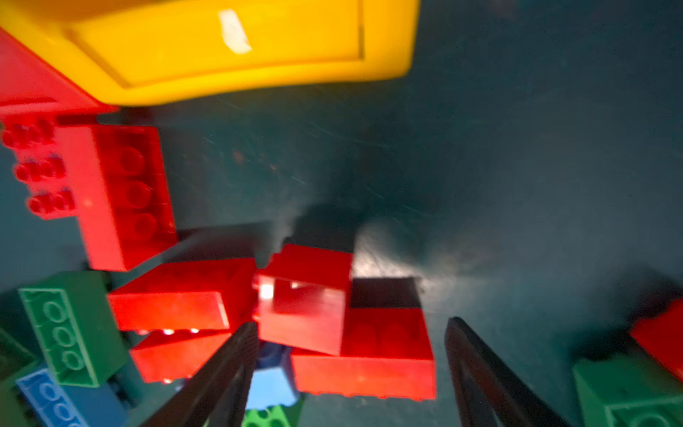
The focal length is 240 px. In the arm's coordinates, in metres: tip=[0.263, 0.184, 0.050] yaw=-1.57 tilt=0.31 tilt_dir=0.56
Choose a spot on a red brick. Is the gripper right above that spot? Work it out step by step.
Red brick: pixel (307, 314)
Spot straight below the gripper: (341, 322)
Error right in the image ≈ -0.015 m
Error up in the image ≈ 0.002 m
Image right, in the arm's axes = (cos(yaw), sin(yaw)) = (cos(-1.57), sin(-1.57)) = (0.001, -1.000)
Image up, in the arm's axes = (-sin(yaw), cos(yaw)) = (1.000, 0.001)
Move = error right * image right + error up * image up = -0.015 * (0.001, -1.000) + 0.002 * (1.000, 0.001) = (0.002, 0.015) m
New position = tip + move = (0.263, 0.184) + (0.002, 0.015) = (0.265, 0.199) m
Distance to move = sqrt(0.002^2 + 0.015^2) = 0.015 m
Lined up (within 0.02 m)? 0.015 < 0.02, so yes
